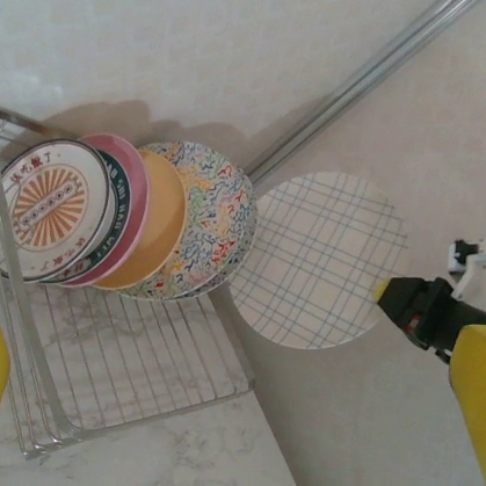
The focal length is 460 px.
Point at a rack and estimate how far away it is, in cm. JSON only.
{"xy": [106, 361], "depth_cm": 58.8}
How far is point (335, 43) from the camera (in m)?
0.74
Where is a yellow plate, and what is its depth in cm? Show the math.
Location: (168, 208)
Edges: (128, 287), (171, 164)
Apparent size = √((171 - 128)² + (287 - 164)²) = 130 px
True size ≈ 17.3 cm
Distance from the camera = focal length × true size / apparent size = 460 × 17.3 / 130 = 61.2 cm
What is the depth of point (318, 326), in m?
0.56
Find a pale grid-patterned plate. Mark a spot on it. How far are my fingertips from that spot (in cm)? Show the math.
Where the fingertips would meet: pixel (229, 347), depth ≈ 9.5 cm
Pale grid-patterned plate: pixel (331, 241), depth ≈ 60.8 cm
Forward = object depth - fingertip depth = 60.8 - 9.5 = 51.3 cm
Right of the fingertips ≈ 14.2 cm
Down from the fingertips ≈ 1.9 cm
Total distance = √(forward² + right² + down²) = √(51.3² + 14.2² + 1.9²) = 53.3 cm
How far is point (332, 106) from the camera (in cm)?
84.7
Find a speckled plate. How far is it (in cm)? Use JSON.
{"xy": [219, 189], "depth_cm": 67.1}
